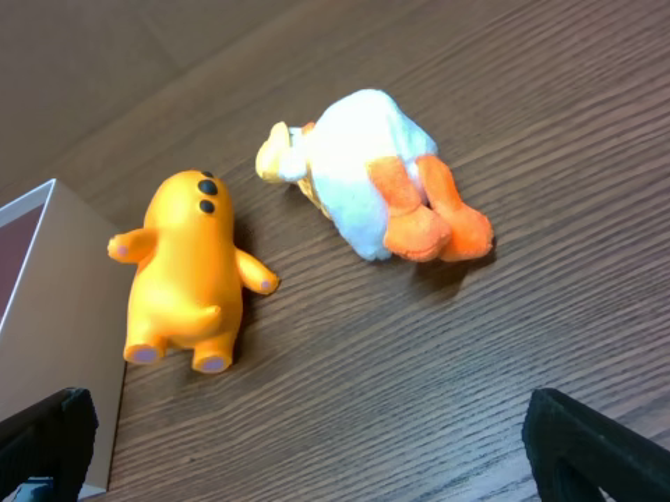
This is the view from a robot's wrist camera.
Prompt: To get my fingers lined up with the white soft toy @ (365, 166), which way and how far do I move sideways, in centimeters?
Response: 3.0 centimeters to the right.

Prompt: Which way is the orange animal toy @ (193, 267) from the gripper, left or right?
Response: Left.

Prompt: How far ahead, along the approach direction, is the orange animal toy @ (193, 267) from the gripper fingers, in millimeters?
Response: Roughly 158 millimeters.

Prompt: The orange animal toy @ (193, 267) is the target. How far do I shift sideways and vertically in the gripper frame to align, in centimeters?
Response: 6.3 centimeters to the left and 4.5 centimeters down.

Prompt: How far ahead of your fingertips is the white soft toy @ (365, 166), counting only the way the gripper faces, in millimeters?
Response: Roughly 150 millimeters.

